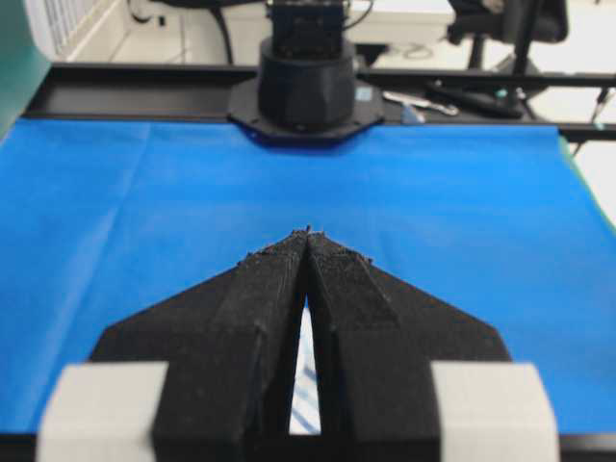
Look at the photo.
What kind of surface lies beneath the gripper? It is a flat, smooth surface of one bright blue colour.
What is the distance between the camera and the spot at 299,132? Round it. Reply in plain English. Roughly 74 cm from the viewpoint.
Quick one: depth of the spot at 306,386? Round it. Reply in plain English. Its depth is about 41 cm.
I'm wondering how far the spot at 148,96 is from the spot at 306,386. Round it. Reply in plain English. That's roughly 57 cm.
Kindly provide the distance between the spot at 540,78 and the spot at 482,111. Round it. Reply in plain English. approx 14 cm
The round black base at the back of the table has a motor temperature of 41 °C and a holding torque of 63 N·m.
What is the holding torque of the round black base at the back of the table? Its holding torque is 63 N·m.
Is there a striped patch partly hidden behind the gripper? Yes, there is.
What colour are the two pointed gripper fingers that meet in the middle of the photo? Black
